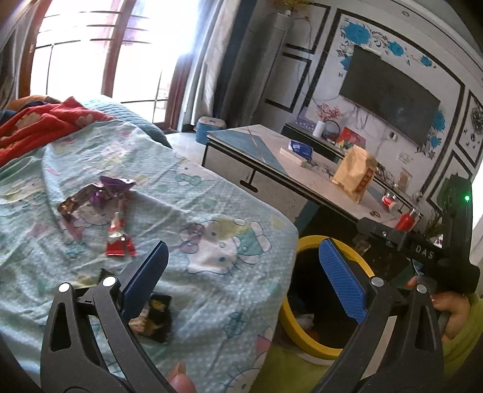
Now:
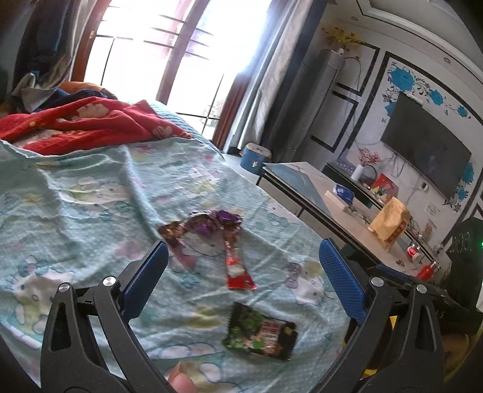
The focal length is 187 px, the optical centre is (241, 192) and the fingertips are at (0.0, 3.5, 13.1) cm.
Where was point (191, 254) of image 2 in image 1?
[81, 225]
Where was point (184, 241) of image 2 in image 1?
[78, 215]
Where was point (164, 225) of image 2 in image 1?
[61, 202]
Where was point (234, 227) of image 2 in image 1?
[120, 192]
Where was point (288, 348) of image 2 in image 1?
[165, 327]
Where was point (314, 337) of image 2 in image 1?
[212, 316]
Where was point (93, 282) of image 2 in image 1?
[12, 262]
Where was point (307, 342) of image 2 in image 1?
[198, 324]
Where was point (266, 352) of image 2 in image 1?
[135, 329]
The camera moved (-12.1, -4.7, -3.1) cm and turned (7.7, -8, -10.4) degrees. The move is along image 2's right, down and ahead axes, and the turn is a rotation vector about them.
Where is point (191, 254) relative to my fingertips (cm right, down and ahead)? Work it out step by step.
Same point in image 1: (81, 225)
Lens distortion: too large to triangulate
Depth by eye ≈ 22.0 cm
Right of the camera ≈ -6.3 cm
Down from the camera ≈ 7.7 cm
From the fingertips = (right, down, depth) − fingertips = (-6.3, 7.7, 22.0) − (0.0, 3.5, 13.1) = (-6.3, 4.2, 8.9) cm
If I closed now, would that point be between the fingertips? no
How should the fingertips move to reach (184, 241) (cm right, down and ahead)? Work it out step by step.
Same point in image 1: (78, 215)
Lens distortion: too large to triangulate
Depth by eye ≈ 23.6 cm
Right of the camera ≈ -7.7 cm
Down from the camera ≈ 6.5 cm
From the fingertips = (right, down, depth) − fingertips = (-7.7, 6.5, 23.6) − (0.0, 3.5, 13.1) = (-7.7, 3.0, 10.5) cm
If I closed now, would that point be between the fingertips? no
